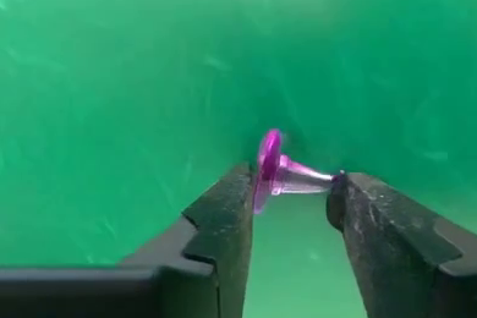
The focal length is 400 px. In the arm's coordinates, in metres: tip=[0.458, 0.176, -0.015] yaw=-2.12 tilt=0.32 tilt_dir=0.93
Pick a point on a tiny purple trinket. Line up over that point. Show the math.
Tiny purple trinket: at (286, 176)
Spot straight below the gripper: (308, 187)
Offset right in the picture ≈ 0.000 m
Offset up in the picture ≈ 0.014 m
Picture right, in the arm's axes = (cos(yaw), sin(yaw)) = (cos(-2.12), sin(-2.12)) = (-0.522, -0.853)
Picture up, in the arm's axes = (-sin(yaw), cos(yaw)) = (0.853, -0.522)
Move = offset right × picture right + offset up × picture up = 0.000 × (-0.522, -0.853) + 0.014 × (0.853, -0.522) = (0.012, -0.007) m
New position = tip + move = (0.458, 0.176) + (0.012, -0.007) = (0.470, 0.169) m
Length of the move = √(0.012² + (-0.007)²) = 0.014 m
Lined up already (within 0.02 m)? 0.014 < 0.02, so yes
